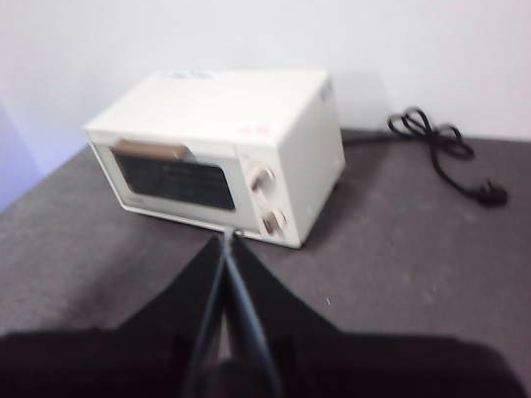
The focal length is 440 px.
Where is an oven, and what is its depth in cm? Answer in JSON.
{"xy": [219, 151], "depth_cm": 59.5}
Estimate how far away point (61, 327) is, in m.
0.658
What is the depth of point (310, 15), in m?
0.779
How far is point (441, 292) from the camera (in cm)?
54.6
